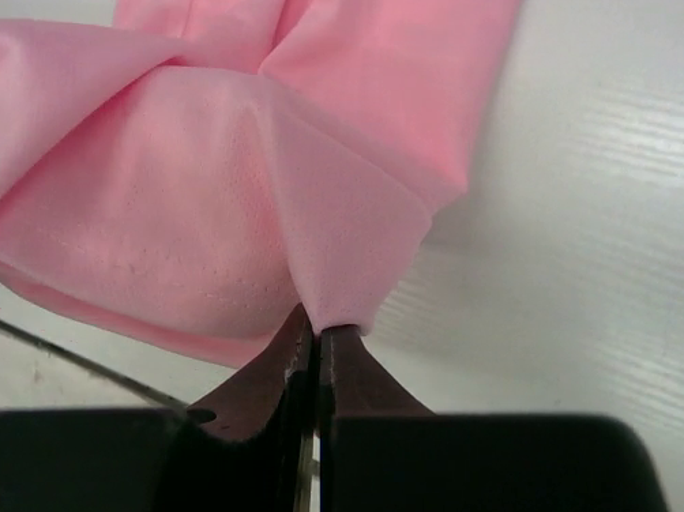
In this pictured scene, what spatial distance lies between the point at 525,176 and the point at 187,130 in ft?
0.52

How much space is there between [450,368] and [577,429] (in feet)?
0.77

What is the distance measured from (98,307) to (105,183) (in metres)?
0.03

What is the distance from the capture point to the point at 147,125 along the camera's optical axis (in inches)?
5.62

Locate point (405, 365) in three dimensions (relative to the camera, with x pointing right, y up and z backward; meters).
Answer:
(0.031, -0.054, -0.268)

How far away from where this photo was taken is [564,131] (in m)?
0.23

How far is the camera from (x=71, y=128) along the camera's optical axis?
13.9cm

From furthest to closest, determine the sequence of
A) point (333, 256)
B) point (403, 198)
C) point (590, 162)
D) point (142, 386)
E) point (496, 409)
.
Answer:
point (142, 386) → point (496, 409) → point (590, 162) → point (403, 198) → point (333, 256)

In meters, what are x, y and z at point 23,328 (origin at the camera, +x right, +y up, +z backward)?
(-0.200, -0.046, -0.337)

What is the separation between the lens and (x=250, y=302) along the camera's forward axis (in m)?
0.14

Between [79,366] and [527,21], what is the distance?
12.25 inches

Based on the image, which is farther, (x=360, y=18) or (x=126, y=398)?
(x=126, y=398)

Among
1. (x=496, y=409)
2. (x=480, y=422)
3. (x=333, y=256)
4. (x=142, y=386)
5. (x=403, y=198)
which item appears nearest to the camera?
(x=480, y=422)

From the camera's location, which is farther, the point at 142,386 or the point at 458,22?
the point at 142,386

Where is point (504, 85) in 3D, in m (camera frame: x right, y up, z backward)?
(0.072, 0.076, -0.237)

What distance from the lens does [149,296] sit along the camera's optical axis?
0.14m

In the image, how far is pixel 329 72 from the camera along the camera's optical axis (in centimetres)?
24.7

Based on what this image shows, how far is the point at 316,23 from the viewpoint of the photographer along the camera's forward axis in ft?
0.79

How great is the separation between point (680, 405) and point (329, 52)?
0.22 meters

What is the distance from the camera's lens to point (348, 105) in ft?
0.81

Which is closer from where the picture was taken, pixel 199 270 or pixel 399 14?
pixel 199 270

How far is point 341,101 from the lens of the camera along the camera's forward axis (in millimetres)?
247

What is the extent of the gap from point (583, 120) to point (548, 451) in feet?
0.75
